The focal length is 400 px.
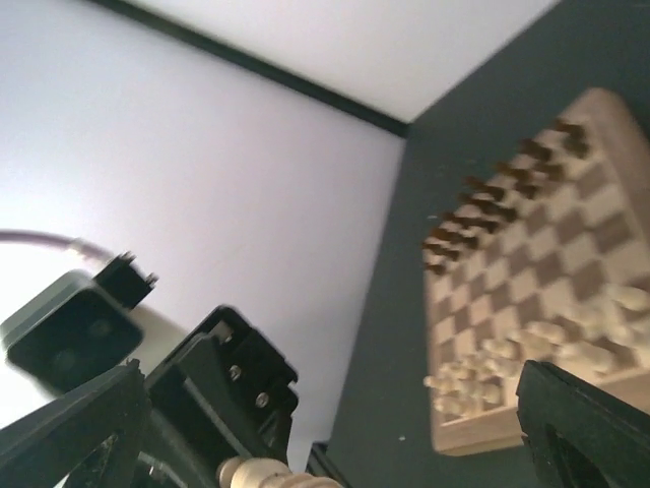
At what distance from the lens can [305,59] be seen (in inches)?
32.58

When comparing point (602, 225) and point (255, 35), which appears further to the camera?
point (255, 35)

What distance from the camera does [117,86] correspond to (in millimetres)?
793

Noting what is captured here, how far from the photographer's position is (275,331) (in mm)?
822

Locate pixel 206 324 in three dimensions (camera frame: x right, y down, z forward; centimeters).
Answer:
(-6.3, 4.4, 21.9)

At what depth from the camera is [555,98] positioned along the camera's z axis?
46.0 cm

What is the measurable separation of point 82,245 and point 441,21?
64.0cm

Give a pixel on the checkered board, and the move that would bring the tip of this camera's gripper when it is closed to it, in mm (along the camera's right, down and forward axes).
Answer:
[447,432], offset (130, 164, 320)

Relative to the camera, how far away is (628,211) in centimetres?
30.3

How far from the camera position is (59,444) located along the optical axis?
6.4cm

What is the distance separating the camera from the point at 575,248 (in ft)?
1.106

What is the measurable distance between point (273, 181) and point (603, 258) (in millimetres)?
656

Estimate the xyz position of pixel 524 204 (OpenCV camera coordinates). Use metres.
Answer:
(0.214, -0.042, 0.415)

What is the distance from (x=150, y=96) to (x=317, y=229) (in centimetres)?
44.1

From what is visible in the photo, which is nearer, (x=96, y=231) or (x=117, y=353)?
(x=117, y=353)

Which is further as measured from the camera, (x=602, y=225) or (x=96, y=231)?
(x=96, y=231)

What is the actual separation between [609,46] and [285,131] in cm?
60.9

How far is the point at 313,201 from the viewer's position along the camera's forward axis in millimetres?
881
